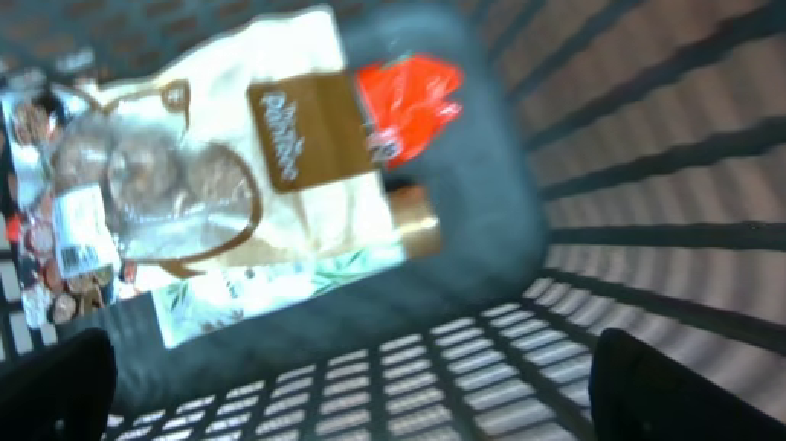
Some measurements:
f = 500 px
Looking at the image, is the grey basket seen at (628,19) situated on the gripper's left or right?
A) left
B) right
B) right
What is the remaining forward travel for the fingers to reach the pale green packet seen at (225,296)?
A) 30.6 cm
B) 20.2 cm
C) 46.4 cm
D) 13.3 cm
B) 20.2 cm
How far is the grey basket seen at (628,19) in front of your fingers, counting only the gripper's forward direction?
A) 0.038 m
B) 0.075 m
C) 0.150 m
C) 0.150 m
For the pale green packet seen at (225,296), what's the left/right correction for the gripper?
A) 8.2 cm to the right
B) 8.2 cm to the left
B) 8.2 cm to the left
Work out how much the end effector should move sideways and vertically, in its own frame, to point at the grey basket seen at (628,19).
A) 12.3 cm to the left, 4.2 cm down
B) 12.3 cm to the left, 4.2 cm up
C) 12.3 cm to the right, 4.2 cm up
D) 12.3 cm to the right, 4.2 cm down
C) 12.3 cm to the right, 4.2 cm up
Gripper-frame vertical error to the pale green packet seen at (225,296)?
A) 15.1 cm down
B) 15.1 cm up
A) 15.1 cm down
